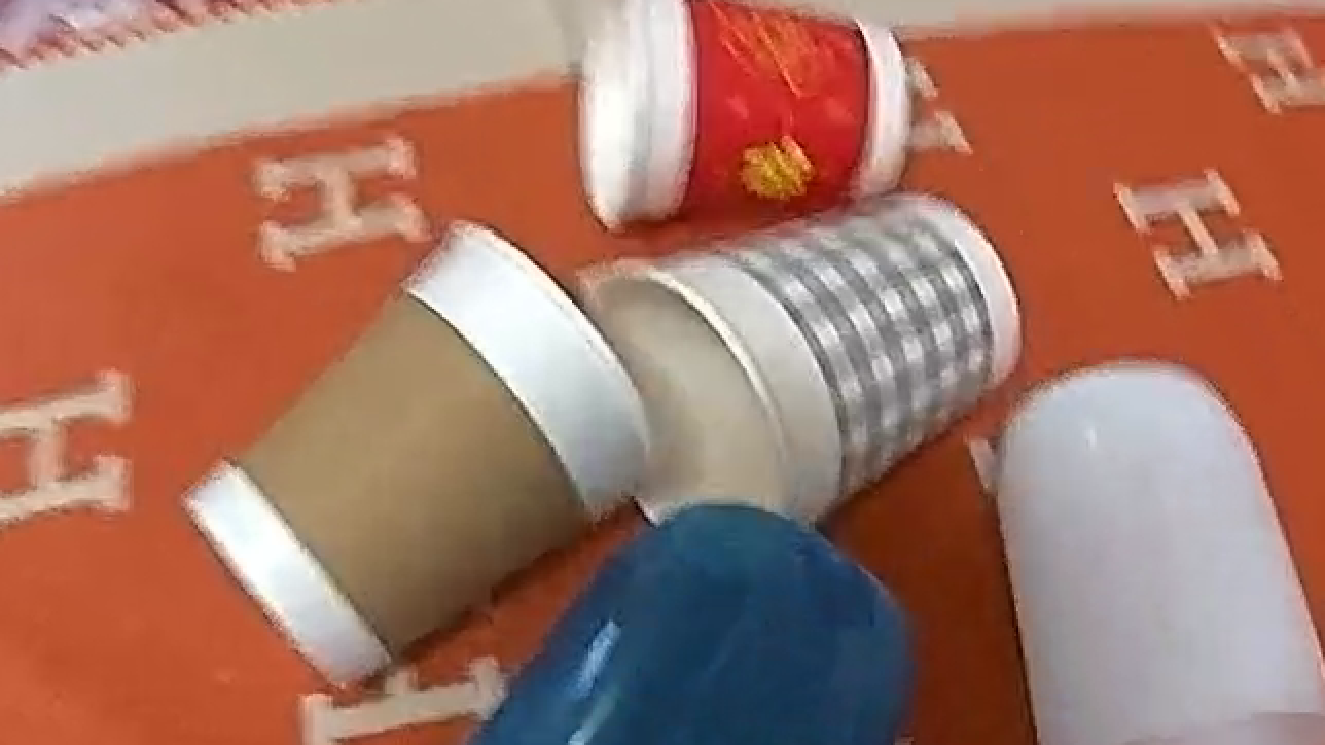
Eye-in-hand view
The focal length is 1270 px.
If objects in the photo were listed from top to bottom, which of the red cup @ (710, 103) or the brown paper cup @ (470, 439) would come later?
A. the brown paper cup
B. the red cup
A. the brown paper cup
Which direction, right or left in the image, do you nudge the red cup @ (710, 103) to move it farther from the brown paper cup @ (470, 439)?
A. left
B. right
B. right
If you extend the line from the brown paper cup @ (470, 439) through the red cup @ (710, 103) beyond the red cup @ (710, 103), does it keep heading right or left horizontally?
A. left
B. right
B. right
